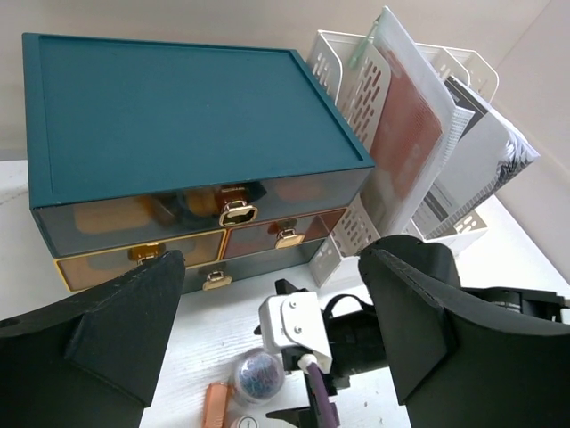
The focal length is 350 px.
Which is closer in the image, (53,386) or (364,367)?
(53,386)

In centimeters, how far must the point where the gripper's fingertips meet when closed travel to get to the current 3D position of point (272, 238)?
29.3

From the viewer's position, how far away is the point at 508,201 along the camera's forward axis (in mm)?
827

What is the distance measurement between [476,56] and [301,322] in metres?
0.58

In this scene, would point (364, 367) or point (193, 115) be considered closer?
point (364, 367)

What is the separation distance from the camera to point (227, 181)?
317 millimetres

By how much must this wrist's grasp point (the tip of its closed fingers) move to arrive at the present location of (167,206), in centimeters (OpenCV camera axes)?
(-10.0, -2.7, 16.0)

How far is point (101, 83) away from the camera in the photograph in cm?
34.6

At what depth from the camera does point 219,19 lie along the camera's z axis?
0.50 meters

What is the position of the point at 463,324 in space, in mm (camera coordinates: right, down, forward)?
(36, 21, 70)

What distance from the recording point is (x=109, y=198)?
273 mm

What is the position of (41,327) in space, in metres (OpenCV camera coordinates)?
(-0.049, 0.022, 0.069)

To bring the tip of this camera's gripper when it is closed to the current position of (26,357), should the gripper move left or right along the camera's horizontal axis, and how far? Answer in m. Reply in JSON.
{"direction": "left", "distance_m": 0.040}

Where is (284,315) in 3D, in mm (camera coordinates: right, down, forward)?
(-2, 73, 264)

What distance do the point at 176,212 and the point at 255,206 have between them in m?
0.08

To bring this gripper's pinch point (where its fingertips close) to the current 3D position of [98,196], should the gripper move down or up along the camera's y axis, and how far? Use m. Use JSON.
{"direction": "up", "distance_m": 0.034}

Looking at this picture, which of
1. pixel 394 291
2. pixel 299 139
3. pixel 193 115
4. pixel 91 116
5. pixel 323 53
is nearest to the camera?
pixel 394 291

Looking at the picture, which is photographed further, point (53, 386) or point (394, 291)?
point (394, 291)

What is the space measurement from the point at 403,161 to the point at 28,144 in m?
0.40

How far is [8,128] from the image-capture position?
1.717 feet

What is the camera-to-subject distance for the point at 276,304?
0.27 metres

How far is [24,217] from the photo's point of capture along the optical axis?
48.2cm

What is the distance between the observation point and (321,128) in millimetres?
408

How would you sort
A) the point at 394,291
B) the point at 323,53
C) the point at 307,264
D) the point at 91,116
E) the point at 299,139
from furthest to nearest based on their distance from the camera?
the point at 307,264 → the point at 323,53 → the point at 299,139 → the point at 91,116 → the point at 394,291

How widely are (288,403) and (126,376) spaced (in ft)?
1.29

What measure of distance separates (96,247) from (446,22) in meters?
0.70

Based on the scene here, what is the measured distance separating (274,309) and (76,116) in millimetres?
247
